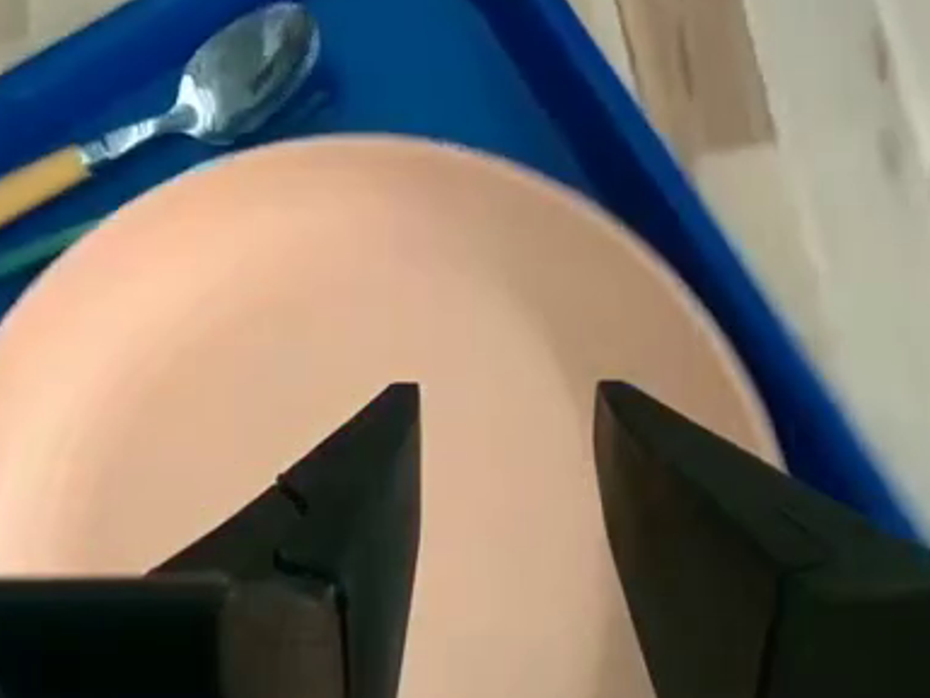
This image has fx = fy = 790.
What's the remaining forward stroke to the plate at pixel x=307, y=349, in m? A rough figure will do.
around 0.14 m
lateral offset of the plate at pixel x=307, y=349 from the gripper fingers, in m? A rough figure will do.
left by 0.05 m
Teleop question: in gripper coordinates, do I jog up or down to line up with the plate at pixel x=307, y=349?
down
